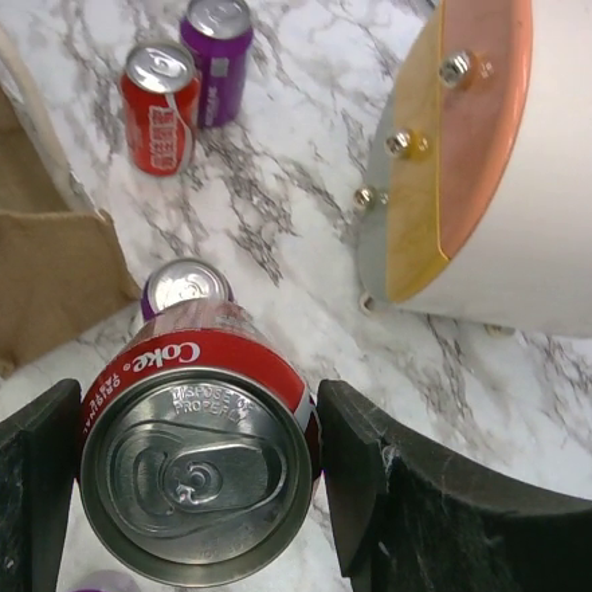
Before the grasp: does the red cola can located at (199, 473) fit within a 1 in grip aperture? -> no
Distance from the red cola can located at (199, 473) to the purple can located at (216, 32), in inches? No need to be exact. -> 16 in or so.
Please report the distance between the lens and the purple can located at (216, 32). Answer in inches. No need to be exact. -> Estimated at 17 in.
